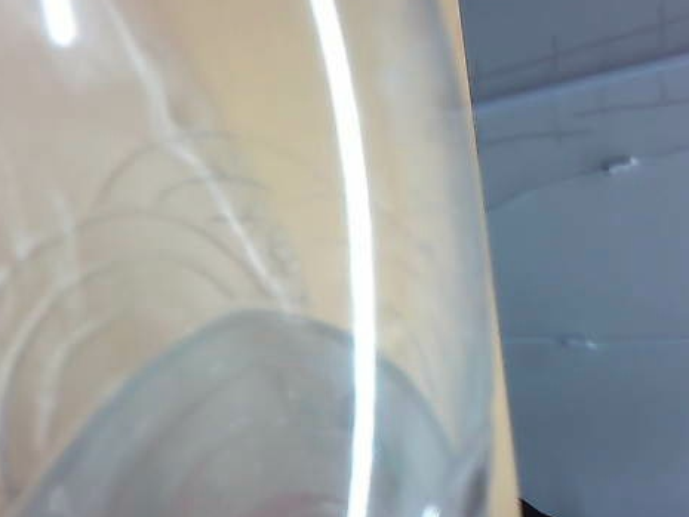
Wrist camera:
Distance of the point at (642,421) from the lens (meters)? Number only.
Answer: 1.58
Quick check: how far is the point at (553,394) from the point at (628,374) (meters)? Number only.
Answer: 0.18
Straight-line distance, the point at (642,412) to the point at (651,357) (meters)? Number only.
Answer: 0.13
